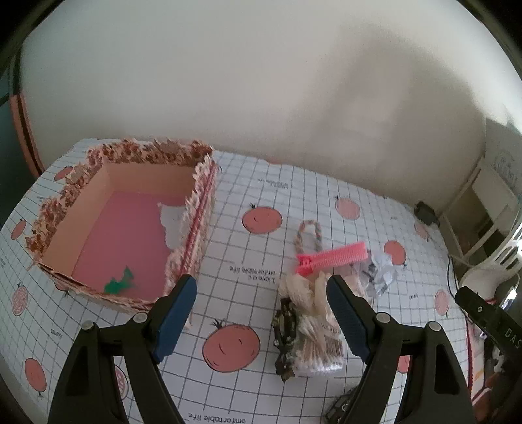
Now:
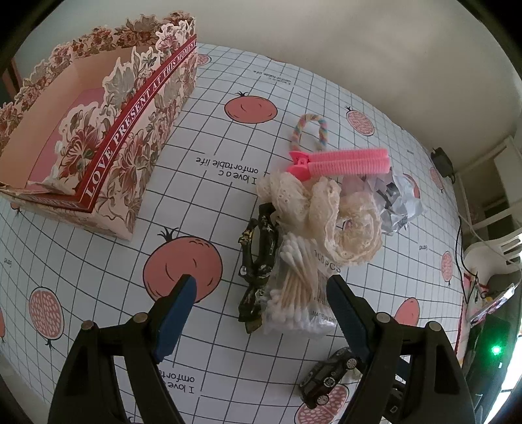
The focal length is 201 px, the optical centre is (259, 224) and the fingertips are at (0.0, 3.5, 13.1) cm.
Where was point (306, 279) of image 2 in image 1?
[317, 341]
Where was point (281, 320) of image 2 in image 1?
[305, 367]
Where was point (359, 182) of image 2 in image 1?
[348, 268]
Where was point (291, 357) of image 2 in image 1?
[316, 396]
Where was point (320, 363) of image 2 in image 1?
[338, 397]
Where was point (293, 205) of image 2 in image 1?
[303, 298]
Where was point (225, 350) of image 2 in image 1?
[267, 396]
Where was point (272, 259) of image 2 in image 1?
[294, 333]
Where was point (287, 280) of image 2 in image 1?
[305, 344]
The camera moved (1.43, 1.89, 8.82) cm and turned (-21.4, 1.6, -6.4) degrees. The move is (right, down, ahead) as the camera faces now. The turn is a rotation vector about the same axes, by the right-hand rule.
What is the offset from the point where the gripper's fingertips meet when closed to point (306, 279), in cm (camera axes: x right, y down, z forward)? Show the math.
Match in image 1: (317, 341)
Lens distortion: too large to triangulate
Estimated depth ≈ 13.5 cm
Right of the camera ≈ 3.3 cm
Down from the camera ≈ 3.9 cm
Offset = (right, down, depth) - fingertips = (3.3, 3.9, 13.5) - (0.0, 3.5, 13.1) = (3.3, 0.4, 0.4) cm
Between the fingers? maybe
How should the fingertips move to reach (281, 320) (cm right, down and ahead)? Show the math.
Match in image 1: (305, 367)
Lens distortion: too large to triangulate
Estimated depth ≈ 12.0 cm
Right of the camera ≈ 1.4 cm
Down from the camera ≈ 6.3 cm
Offset = (right, down, depth) - fingertips = (1.4, 6.3, 12.0) - (0.0, 3.5, 13.1) = (1.4, 2.8, -1.1) cm
Between the fingers? no
